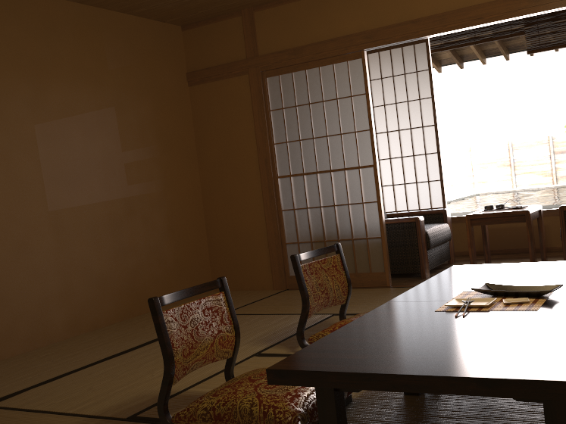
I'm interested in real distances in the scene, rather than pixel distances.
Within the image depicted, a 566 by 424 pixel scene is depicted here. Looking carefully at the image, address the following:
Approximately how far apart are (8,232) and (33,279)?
38 cm

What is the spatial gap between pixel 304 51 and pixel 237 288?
2235mm

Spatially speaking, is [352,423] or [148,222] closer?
[352,423]

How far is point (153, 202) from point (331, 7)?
221 cm

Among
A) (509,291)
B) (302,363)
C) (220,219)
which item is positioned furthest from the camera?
(220,219)

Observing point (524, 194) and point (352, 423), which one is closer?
point (352, 423)

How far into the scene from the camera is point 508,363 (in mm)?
1866

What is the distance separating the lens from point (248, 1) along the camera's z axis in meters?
5.69

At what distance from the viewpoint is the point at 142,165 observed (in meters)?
5.73

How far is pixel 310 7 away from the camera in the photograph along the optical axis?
18.3ft

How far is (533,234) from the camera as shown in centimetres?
537

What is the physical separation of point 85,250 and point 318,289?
2180 millimetres

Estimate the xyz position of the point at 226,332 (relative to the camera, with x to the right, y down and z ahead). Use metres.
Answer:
(-0.25, 0.53, 2.99)

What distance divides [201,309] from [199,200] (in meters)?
3.48

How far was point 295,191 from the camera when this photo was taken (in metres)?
9.61

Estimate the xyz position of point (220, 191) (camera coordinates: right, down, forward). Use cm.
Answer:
(-57, -19, 624)

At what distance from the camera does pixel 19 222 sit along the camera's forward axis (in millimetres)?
4682

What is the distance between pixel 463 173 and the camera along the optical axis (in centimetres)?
1285

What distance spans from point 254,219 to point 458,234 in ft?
7.17

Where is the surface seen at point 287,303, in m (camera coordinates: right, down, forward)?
(0.04, 0.72, 5.28)

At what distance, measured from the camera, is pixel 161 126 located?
597 cm

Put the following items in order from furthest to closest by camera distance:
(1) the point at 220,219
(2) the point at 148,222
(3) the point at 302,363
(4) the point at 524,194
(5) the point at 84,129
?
1. (4) the point at 524,194
2. (1) the point at 220,219
3. (2) the point at 148,222
4. (5) the point at 84,129
5. (3) the point at 302,363

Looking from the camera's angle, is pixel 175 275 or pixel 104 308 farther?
pixel 175 275
